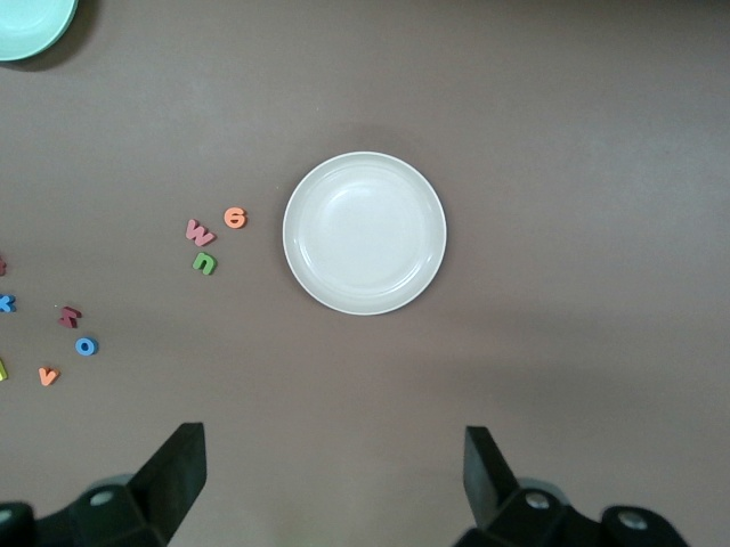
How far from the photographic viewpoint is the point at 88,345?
593 mm

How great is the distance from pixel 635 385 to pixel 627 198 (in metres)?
0.249

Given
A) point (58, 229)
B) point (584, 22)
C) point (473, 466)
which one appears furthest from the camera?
point (58, 229)

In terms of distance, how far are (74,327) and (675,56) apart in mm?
831

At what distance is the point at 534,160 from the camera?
0.539 meters

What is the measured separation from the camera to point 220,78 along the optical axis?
53.1 centimetres

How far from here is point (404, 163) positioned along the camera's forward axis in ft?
1.713

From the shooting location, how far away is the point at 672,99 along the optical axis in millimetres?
523

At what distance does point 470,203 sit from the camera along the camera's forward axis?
0.551m

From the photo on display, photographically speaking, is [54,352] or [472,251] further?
[54,352]

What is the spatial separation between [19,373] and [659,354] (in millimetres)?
870

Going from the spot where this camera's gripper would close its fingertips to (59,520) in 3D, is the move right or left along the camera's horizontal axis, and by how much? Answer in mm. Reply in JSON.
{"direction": "left", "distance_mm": 63}

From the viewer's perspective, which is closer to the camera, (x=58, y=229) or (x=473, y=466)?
(x=473, y=466)

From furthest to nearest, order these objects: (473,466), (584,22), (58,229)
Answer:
(58,229) → (584,22) → (473,466)

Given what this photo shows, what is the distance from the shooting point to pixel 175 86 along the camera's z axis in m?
0.534

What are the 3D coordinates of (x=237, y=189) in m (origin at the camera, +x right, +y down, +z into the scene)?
(-0.164, -0.108, 0.555)

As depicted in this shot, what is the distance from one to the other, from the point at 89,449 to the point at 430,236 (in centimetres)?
56.7

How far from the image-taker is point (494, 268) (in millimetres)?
564

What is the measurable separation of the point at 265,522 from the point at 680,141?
752 mm

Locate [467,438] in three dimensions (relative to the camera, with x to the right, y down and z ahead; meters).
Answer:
(0.032, 0.053, 0.144)

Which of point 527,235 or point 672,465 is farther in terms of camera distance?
point 672,465

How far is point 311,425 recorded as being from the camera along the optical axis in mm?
608

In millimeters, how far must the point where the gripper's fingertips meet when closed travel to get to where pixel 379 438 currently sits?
475

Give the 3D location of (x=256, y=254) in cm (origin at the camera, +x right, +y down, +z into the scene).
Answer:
(-14.4, -2.7, 56.9)

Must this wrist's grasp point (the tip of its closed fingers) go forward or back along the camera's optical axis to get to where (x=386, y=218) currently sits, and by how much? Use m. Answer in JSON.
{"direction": "forward", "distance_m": 0.388}

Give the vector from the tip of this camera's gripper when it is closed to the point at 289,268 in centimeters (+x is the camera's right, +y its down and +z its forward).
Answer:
(-9.1, -6.9, 40.7)

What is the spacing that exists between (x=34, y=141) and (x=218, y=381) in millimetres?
384
